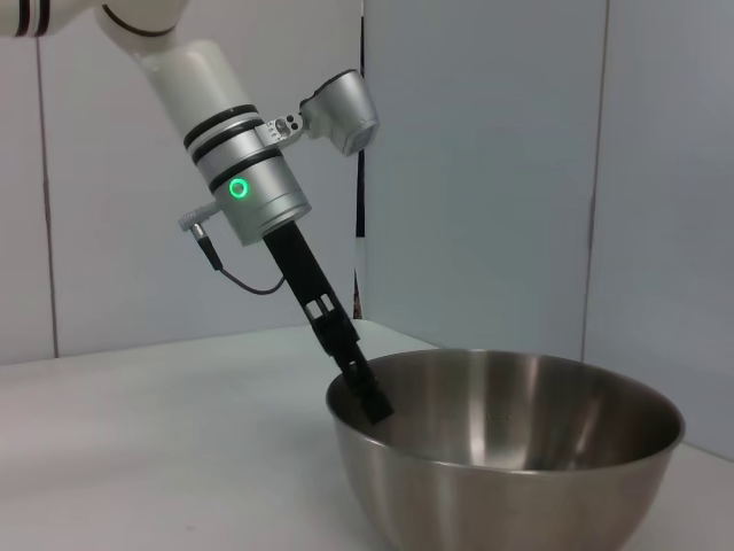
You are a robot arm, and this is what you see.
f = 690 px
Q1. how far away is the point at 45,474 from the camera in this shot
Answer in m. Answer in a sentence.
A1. Looking through the camera, the point at 45,474 is about 0.523 metres away.

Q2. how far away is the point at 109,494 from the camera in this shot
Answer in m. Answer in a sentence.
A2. Looking through the camera, the point at 109,494 is about 0.496 metres away.

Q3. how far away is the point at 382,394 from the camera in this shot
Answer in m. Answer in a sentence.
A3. Looking through the camera, the point at 382,394 is about 0.472 metres away.

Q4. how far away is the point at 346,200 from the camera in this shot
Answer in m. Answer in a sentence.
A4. Looking through the camera, the point at 346,200 is about 0.982 metres away.

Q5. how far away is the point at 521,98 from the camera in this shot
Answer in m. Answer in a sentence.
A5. Looking through the camera, the point at 521,98 is about 0.718 metres away.

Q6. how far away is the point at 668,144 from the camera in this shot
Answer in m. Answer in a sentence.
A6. Looking through the camera, the point at 668,144 is about 0.585 metres away.

